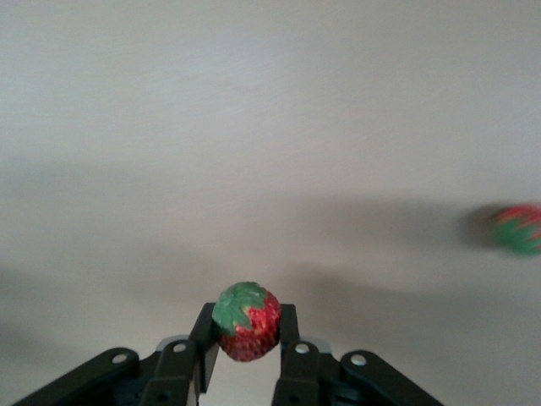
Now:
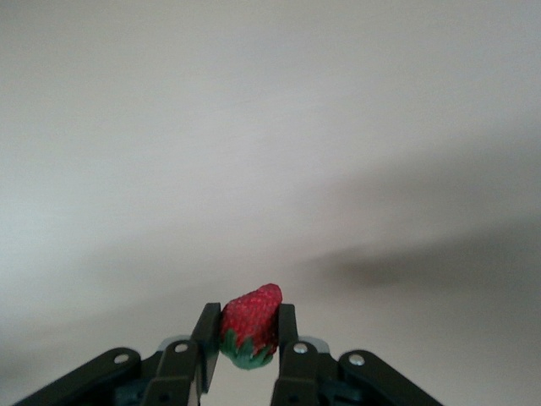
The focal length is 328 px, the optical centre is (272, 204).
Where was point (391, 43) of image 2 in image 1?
[277, 48]
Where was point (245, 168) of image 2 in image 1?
[98, 108]
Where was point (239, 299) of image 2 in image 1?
moved
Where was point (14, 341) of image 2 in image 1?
out of view
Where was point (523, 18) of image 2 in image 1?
[391, 82]
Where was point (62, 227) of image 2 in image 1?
out of view
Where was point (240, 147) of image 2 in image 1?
[100, 84]
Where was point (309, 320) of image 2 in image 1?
[112, 281]
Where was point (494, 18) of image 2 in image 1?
[370, 69]
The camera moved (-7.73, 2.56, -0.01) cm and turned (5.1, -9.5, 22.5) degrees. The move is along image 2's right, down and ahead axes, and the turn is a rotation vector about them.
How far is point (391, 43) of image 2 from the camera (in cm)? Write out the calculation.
In image 1: (277, 48)
Lens distortion: small
Corrected for the turn = (277, 48) rotated by (-5.1, 9.5, -22.5) degrees = (277, 81)
Parallax in x = 277 - 391 = -114 px
Pixels from centre = 277 - 272 = 5 px
Depth = (focal length * move right - pixels from centre * move ahead) / parallax = (328 * (-7.73) - 5 * (-0.01)) / (-114) = (-2535.44 - (-0.05)) / (-114) = -2535.39 / (-114) = 22.2 cm
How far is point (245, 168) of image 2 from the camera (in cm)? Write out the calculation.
In image 1: (98, 108)
Lens distortion: small
Corrected for the turn = (98, 108) rotated by (-5.1, 9.5, -22.5) degrees = (148, 201)
Parallax in x = 148 - 245 = -97 px
Pixels from centre = 148 - 272 = -124 px
Depth = (focal length * move right - pixels from centre * move ahead) / parallax = (328 * (-7.73) - (-124) * (-0.01)) / (-97) = (-2535.44 - 1.24) / (-97) = -2536.68 / (-97) = 26.2 cm
